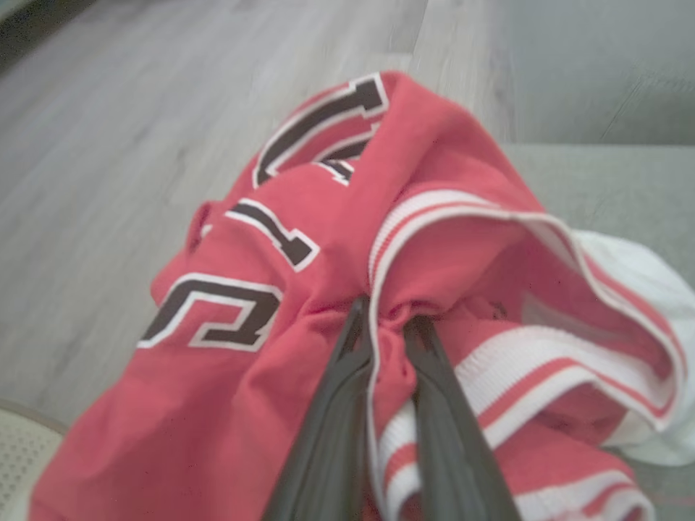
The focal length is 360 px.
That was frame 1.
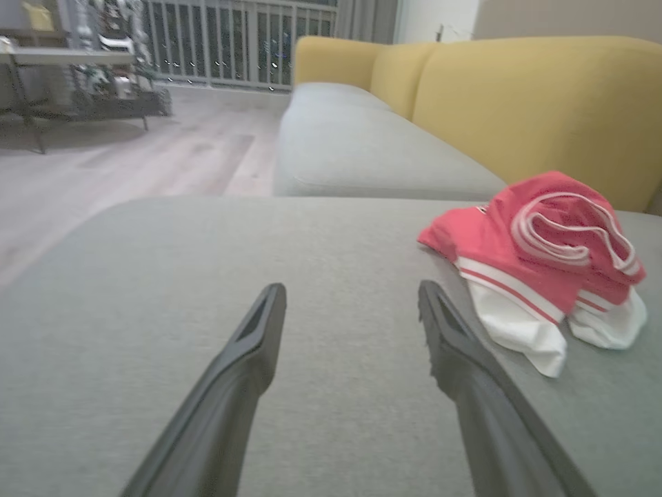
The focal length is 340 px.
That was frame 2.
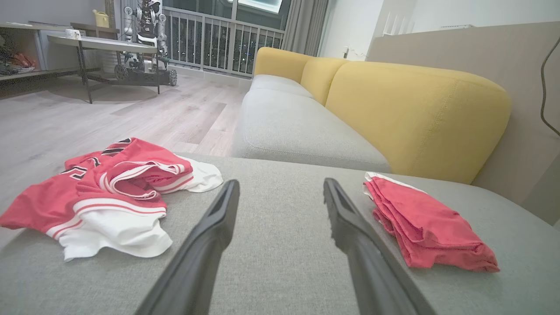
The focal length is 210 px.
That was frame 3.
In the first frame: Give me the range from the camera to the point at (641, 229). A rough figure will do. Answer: 15 cm
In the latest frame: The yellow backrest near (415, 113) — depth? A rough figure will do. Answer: 75 cm
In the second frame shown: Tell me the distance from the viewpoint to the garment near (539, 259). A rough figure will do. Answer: 26 cm
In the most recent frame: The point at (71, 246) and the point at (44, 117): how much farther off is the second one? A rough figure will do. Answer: 110 cm
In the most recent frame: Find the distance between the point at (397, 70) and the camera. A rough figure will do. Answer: 95 cm
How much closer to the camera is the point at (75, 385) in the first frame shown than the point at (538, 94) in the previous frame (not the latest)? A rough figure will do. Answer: 15 cm
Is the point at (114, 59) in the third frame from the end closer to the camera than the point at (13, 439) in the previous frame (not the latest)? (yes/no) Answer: no
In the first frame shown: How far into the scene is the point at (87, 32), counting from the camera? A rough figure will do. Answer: 146 cm
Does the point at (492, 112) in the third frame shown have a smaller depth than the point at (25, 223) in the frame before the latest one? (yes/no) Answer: yes
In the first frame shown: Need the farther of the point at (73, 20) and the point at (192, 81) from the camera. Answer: the point at (73, 20)
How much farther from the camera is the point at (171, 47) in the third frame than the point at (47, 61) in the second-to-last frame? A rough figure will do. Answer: 193 cm
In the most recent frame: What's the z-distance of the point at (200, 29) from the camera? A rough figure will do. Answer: 354 cm
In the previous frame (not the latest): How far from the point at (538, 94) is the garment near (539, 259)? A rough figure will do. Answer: 73 cm
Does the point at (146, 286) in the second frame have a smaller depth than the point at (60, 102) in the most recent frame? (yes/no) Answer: yes
